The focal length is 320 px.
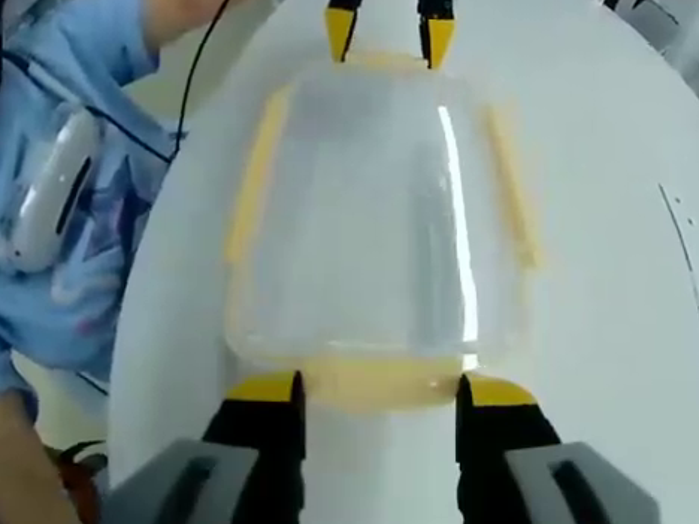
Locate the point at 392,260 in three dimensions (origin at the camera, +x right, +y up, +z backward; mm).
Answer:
(29, 1, -216)

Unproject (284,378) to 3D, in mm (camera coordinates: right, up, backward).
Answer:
(-23, -40, -101)

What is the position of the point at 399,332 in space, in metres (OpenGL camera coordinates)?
(0.031, -0.045, -0.196)

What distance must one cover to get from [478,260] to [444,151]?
104 millimetres

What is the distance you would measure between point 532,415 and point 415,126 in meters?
0.264

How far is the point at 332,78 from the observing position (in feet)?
1.009

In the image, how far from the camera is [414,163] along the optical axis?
0.251 meters

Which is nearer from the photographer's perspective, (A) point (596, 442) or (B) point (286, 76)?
(A) point (596, 442)

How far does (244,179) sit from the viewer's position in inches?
9.99

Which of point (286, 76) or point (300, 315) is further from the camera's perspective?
point (286, 76)

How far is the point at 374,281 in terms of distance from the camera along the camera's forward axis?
0.689ft

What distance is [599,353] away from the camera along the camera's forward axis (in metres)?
0.180

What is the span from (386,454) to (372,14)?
1.872 feet

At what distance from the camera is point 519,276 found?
208 millimetres

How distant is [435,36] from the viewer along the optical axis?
0.179 metres

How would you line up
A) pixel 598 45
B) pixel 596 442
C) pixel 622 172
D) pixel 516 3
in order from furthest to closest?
pixel 516 3 → pixel 598 45 → pixel 622 172 → pixel 596 442

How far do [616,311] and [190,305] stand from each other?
0.340m

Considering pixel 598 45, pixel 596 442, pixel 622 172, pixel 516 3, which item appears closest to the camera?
pixel 596 442

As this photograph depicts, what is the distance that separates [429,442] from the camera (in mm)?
170

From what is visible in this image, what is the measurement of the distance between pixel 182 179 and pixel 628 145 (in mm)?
530

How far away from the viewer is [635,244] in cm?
21.5

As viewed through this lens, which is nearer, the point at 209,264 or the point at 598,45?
the point at 209,264

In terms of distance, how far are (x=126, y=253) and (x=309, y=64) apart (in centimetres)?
30.8
